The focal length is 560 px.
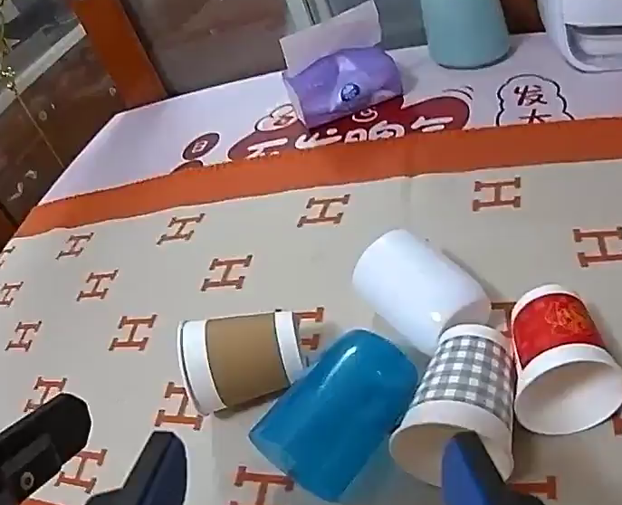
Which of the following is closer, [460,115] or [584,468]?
[584,468]

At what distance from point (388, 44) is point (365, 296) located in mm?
584

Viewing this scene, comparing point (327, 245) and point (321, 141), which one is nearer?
point (327, 245)

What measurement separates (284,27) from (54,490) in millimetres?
757

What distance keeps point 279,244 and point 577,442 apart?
0.334 m

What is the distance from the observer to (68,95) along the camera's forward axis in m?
1.484

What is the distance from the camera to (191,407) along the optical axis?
429 mm

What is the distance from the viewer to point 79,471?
1.354ft

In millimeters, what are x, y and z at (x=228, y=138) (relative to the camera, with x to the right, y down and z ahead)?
(-114, -160, 757)

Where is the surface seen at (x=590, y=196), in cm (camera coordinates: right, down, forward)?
(25.3, -5.4, 45.6)

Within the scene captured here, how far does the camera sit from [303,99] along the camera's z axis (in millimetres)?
665

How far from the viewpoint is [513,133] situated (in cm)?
55.9

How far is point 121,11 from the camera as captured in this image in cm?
85.6

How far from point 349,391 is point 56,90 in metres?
1.513

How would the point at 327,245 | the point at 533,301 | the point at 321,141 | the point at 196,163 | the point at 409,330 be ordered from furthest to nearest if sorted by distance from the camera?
the point at 196,163 > the point at 321,141 > the point at 327,245 > the point at 409,330 > the point at 533,301

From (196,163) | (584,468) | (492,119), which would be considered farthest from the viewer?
(196,163)

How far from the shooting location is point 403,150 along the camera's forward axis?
23.45 inches

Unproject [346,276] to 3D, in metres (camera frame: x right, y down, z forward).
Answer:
(0.031, 0.021, 0.483)

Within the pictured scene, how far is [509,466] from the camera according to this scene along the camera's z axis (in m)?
0.280

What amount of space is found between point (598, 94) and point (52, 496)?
27.63 inches

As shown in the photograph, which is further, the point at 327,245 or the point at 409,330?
the point at 327,245

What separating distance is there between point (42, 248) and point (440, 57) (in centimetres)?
60.8

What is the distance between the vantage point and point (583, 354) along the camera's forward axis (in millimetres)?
278
